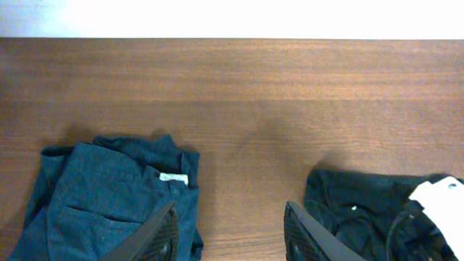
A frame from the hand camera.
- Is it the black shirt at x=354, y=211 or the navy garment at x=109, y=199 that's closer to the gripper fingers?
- The navy garment
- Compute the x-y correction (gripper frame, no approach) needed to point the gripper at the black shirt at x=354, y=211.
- 0.209 m right, 0.228 m down
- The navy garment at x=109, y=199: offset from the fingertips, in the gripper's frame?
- 0.190 m left, 0.181 m down, 0.205 m forward
